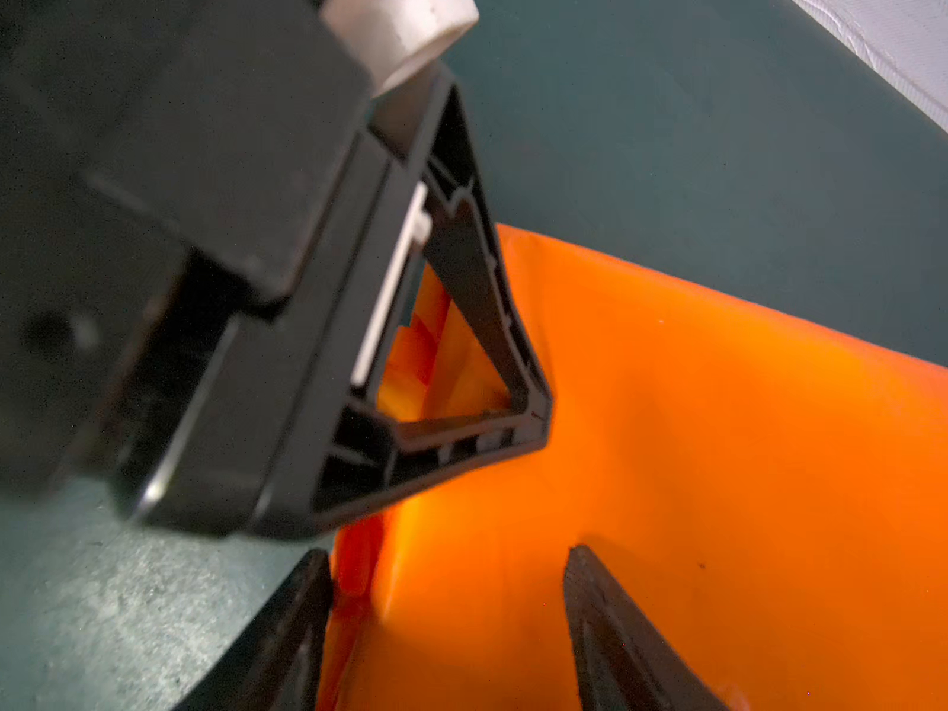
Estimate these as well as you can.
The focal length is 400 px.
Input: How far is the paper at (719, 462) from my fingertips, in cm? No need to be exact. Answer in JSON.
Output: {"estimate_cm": 9}
